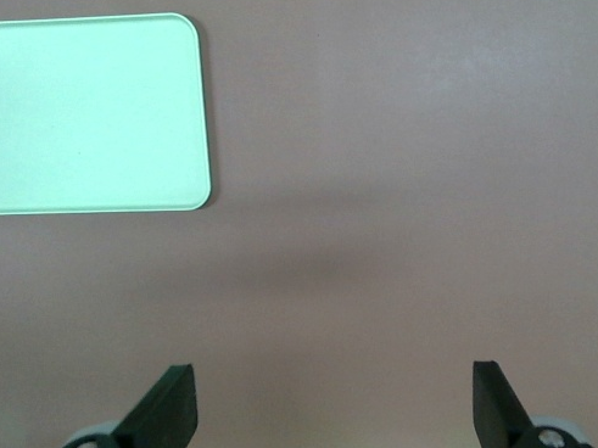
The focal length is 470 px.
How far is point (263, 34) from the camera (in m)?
0.627
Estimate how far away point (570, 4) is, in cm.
59.8
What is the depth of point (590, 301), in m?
0.657
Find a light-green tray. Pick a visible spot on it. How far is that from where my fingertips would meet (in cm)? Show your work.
Where the fingertips would meet: pixel (334, 369), depth ≈ 16.4 cm
Light-green tray: pixel (90, 122), depth ≈ 65.4 cm
Forward = object depth − fingertip depth = 65.4 − 16.4 = 49.0 cm
Right of the fingertips ≈ -37.4 cm
Down from the fingertips ≈ -16.6 cm
Total distance = √(forward² + right² + down²) = √(49.0² + (-37.4)² + (-16.6)²) = 63.8 cm
